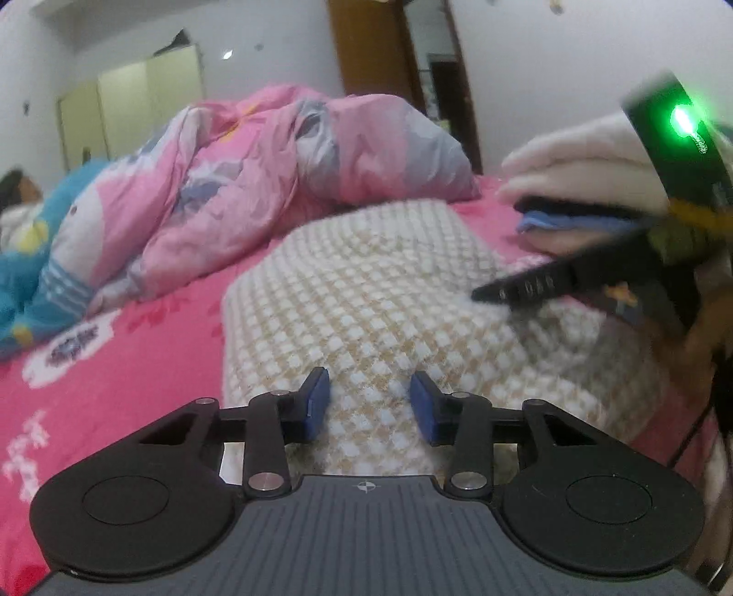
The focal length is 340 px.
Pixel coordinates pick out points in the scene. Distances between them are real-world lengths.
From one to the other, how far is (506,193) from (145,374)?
1.550 feet

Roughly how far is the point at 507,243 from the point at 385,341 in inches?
13.99

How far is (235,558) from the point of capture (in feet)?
0.13

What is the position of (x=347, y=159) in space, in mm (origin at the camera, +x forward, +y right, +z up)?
(678, -45, 298)

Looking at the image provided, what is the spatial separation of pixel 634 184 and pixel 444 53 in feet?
8.58

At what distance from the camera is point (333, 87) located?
221.0 cm

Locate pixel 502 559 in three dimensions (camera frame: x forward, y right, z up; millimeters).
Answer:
(40, 21, -41)

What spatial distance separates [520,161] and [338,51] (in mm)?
2293

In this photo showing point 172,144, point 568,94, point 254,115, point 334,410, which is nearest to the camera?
point 334,410

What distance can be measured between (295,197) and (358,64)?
1959 mm

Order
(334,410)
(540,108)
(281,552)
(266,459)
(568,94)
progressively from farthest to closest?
(540,108) → (568,94) → (334,410) → (266,459) → (281,552)

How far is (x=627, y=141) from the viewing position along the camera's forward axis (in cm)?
19.9

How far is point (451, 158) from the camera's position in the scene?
26.50 inches

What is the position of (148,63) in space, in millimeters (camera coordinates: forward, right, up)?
(1408, -1373, 1483)

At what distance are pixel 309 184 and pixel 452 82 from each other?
7.127 feet

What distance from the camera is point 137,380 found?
28.9 cm

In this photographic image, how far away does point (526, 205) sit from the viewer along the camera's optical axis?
0.37m

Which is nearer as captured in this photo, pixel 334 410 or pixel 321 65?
pixel 334 410

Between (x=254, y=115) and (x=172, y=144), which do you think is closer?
(x=172, y=144)

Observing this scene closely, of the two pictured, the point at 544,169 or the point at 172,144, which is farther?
the point at 172,144

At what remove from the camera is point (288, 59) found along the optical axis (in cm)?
204.8

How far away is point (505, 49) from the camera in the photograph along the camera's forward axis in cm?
141.6

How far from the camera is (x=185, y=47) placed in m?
1.48
